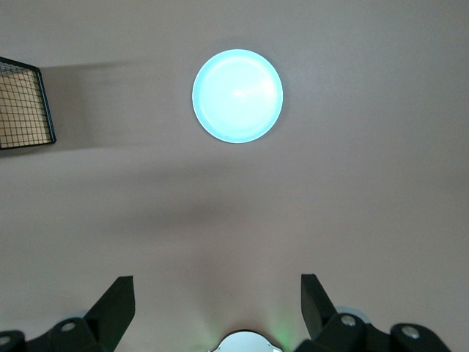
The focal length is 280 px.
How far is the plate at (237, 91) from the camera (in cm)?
56.3
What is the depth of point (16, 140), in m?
0.60
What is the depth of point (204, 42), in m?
0.57
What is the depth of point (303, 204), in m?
0.64
